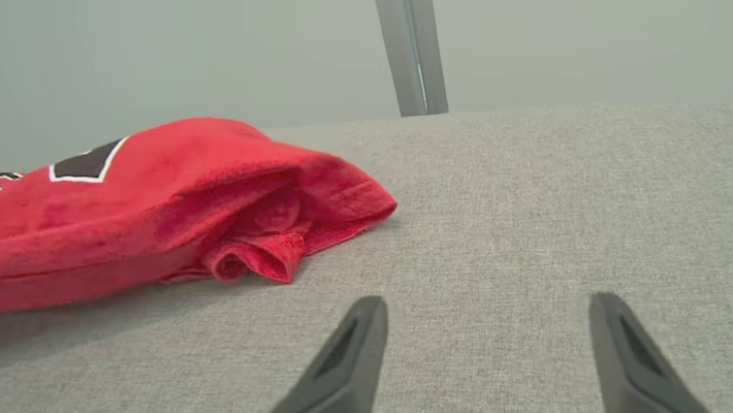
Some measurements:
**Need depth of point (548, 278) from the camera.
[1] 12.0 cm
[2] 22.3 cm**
2

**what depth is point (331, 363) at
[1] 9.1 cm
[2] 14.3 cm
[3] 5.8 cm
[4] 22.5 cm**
1

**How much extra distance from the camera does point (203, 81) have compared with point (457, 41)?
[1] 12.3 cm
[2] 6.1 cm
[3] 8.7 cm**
1

